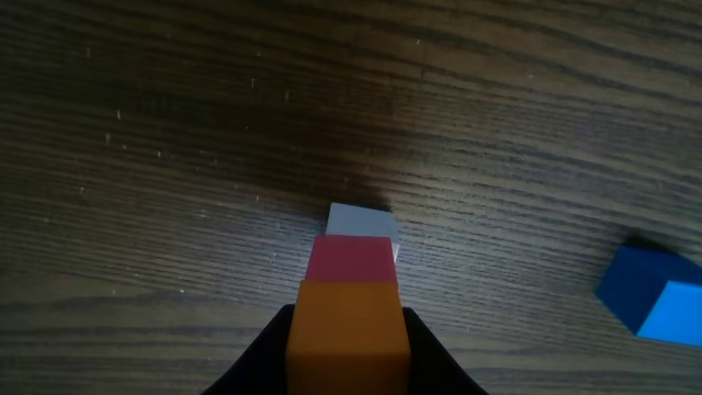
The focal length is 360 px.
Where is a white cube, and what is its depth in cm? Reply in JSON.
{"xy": [359, 219], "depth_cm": 13.8}
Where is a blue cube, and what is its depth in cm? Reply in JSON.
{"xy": [649, 291], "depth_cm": 12.9}
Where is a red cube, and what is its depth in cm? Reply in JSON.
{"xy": [351, 258], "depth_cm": 10.5}
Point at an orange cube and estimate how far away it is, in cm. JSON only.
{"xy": [346, 342], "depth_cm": 7.4}
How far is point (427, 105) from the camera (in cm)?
12.9
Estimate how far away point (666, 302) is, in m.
0.125
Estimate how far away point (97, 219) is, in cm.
15.1
